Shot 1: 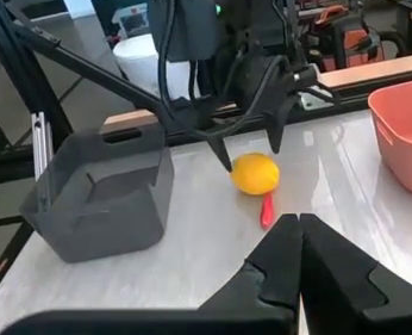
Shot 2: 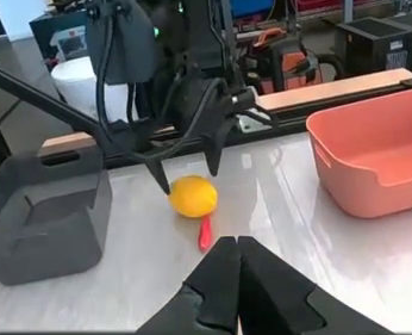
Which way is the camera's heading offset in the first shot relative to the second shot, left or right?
left
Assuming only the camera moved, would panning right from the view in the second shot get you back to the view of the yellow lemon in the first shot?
no
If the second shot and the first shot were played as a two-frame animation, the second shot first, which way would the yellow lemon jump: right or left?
right
